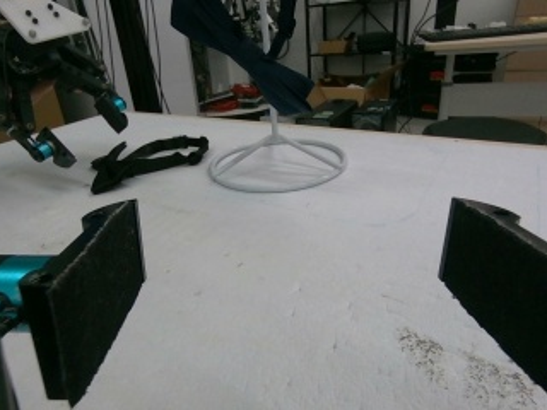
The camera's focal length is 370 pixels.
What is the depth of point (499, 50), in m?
1.17
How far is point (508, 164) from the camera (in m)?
0.32
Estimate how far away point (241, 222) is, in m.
0.28
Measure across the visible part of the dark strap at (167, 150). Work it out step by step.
Real size ≈ 12.4 cm
Edge pixels: (98, 171), (206, 139)
Size in pixels = √((206 − 98)² + (171 − 139)²) = 113 px
